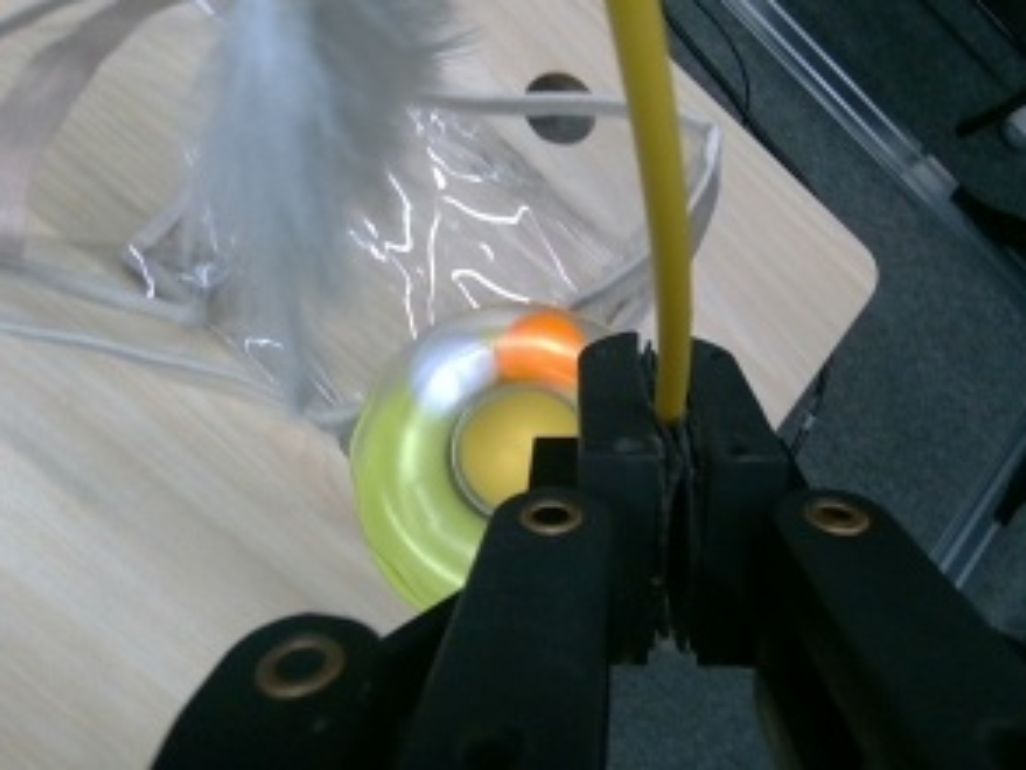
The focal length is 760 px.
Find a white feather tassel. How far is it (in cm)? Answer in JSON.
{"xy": [341, 36], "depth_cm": 45.9}
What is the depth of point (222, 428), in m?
0.425
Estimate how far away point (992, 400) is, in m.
1.287
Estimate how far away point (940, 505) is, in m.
1.240
